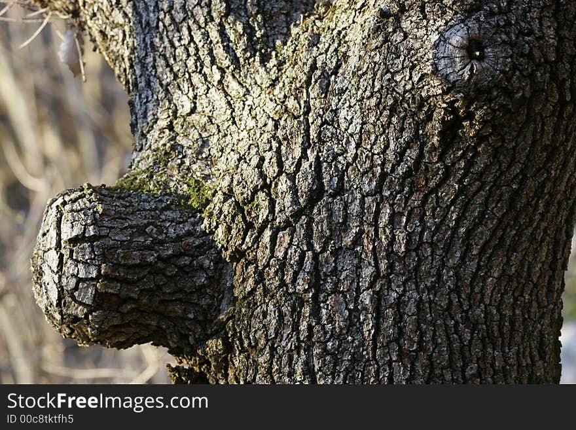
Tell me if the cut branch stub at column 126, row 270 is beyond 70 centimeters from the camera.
yep

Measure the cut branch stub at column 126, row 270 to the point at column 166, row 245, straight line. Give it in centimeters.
5.5 centimeters

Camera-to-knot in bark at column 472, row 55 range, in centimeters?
96.2 centimeters

